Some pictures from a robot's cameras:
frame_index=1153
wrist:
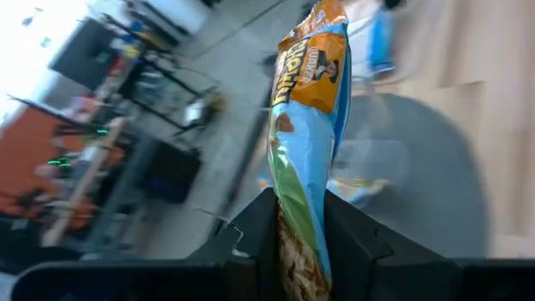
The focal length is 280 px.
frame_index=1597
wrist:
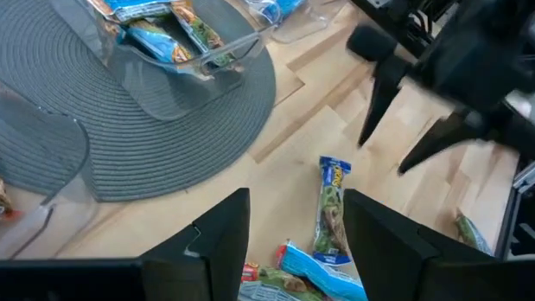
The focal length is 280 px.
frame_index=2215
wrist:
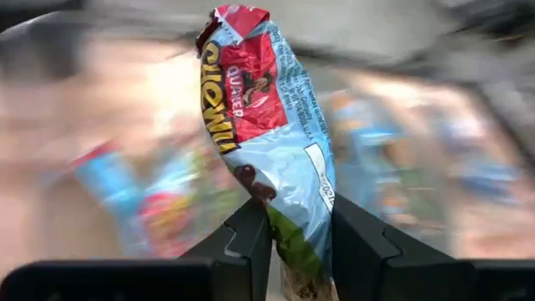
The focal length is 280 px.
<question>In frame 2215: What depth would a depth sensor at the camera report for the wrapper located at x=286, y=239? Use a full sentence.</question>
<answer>By my estimate, the wrapper located at x=286, y=239 is 8 cm from the camera.</answer>
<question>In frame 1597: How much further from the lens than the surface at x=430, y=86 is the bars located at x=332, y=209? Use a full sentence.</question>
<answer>The depth of the bars located at x=332, y=209 exceeds that of the surface at x=430, y=86 by 7 cm.</answer>
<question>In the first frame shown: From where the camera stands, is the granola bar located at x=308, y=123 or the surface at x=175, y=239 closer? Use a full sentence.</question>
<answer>Between the granola bar located at x=308, y=123 and the surface at x=175, y=239, the one closer to the camera is the granola bar located at x=308, y=123.</answer>
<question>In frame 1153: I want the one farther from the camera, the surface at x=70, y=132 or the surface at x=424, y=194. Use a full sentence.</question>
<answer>Out of the surface at x=70, y=132 and the surface at x=424, y=194, the one further from the camera is the surface at x=70, y=132.</answer>
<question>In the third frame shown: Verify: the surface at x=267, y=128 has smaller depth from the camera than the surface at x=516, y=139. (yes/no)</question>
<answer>yes</answer>
